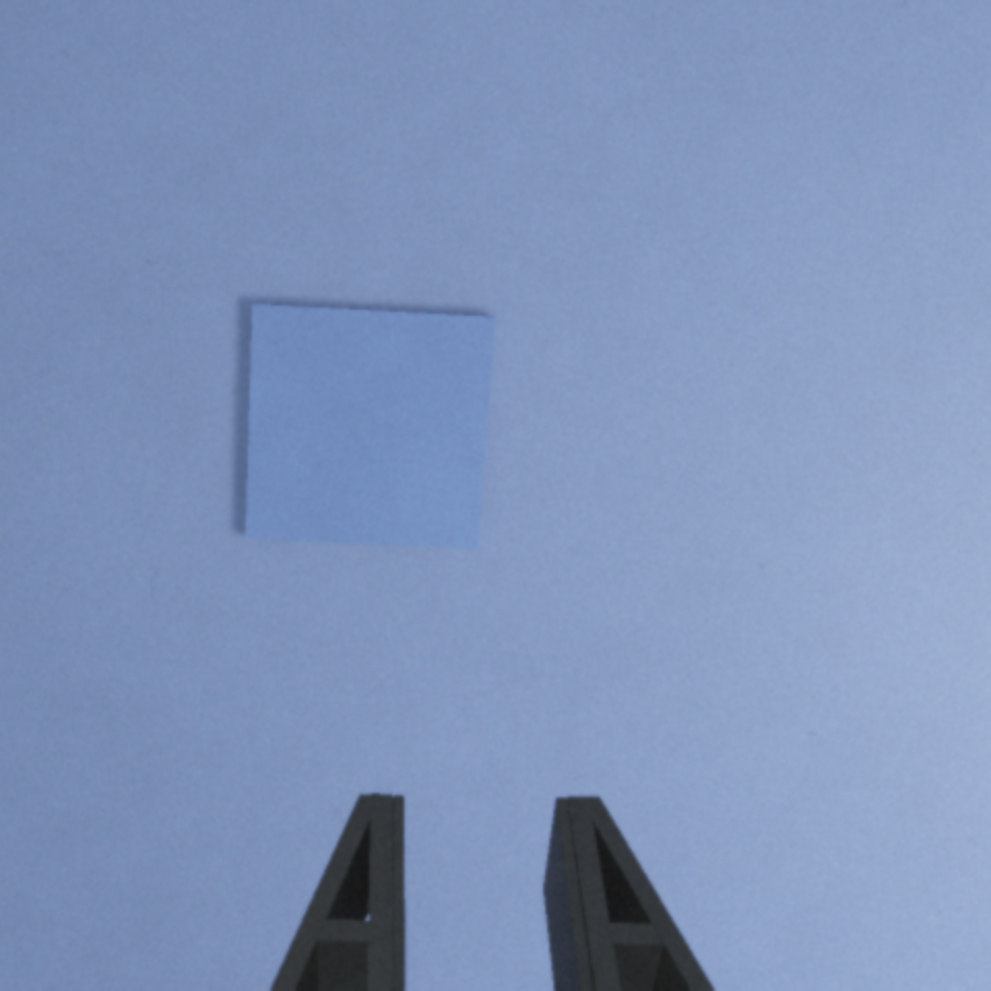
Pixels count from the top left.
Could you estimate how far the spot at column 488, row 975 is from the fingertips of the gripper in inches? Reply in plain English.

I'd put it at 9.2in.

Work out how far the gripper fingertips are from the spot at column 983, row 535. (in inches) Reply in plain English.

roughly 9.3in

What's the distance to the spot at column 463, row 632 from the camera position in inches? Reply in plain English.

Its depth is about 12.5in.

